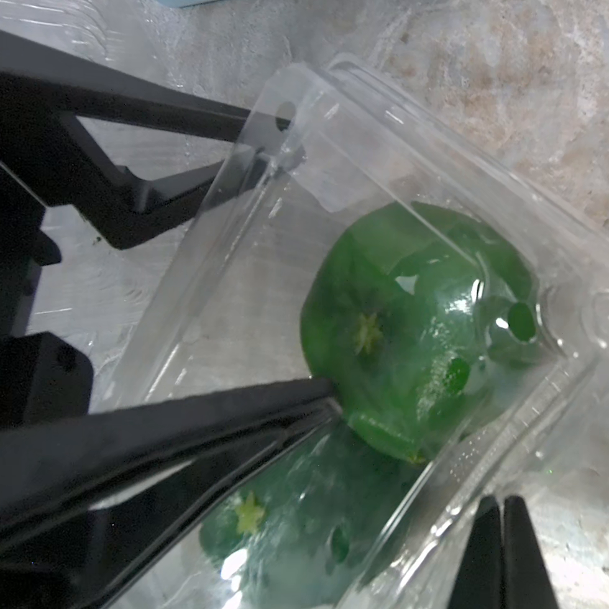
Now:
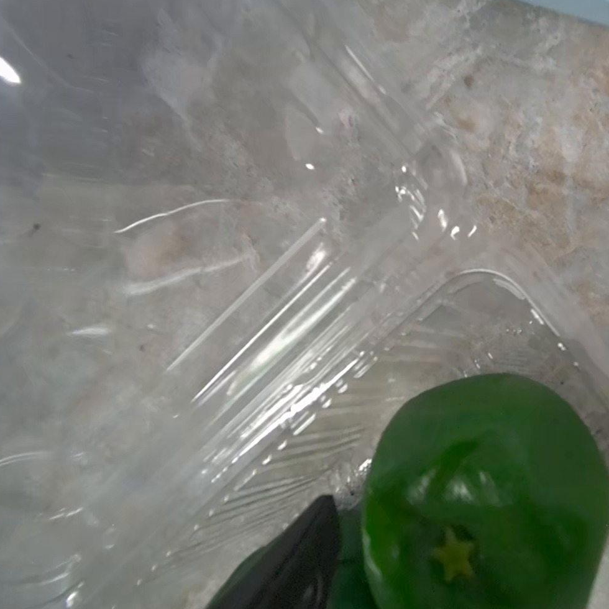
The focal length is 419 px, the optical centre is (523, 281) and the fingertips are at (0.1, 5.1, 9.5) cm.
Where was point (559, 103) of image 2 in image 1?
[477, 23]
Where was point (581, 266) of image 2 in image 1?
[519, 148]
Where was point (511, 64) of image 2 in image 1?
[434, 11]
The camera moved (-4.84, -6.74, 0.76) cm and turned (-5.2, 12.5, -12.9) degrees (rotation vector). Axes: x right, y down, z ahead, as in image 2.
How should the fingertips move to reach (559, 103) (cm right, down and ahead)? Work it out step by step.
Match in image 1: (477, 23)
Lens distortion: small
Corrected for the turn = (477, 23) rotated by (5.2, -12.5, 12.9) degrees = (446, -58)
Shift in y = -58 - 103 = -161 px
Pixels from centre = -58 - 281 = -339 px
Depth = (focal length × move down - pixels from centre × move ahead) / shift = (419 × (-6.74) - (-339) × 0.76) / (-161) = (-2824.06 - (-257.64)) / (-161) = -2566.42 / (-161) = 15.9 cm
Right of the camera ≈ 1.4 cm
Down from the camera ≈ -6.3 cm
From the fingertips = (right, down, depth) - fingertips = (1.4, -6.3, 15.9) - (0.1, 5.1, 9.5) = (1.3, -11.4, 6.4) cm
Is that point where the fingertips would close? no
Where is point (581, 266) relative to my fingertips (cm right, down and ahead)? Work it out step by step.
Match in image 1: (519, 148)
Lens distortion: small
Corrected for the turn = (519, 148) rotated by (5.2, -12.5, 12.9) degrees = (461, 94)
Shift in y = 94 - 266 = -172 px
Pixels from centre = 94 - 281 = -187 px
Depth = (focal length × move down - pixels from centre × move ahead) / shift = (419 × (-6.74) - (-187) × 0.76) / (-172) = (-2824.06 - (-142.12)) / (-172) = -2681.94 / (-172) = 15.6 cm
Right of the camera = (x - centre x) × depth / focal length = (581 - 523) × 15.6 / 419 = 2.2 cm
Down from the camera = (y - centre y) × depth / focal length = (266 - 281) × 15.6 / 419 = -0.6 cm
From the fingertips = (right, down, depth) - fingertips = (2.2, -0.6, 15.6) - (0.1, 5.1, 9.5) = (2.1, -5.7, 6.1) cm
Is that point where the fingertips would close? no
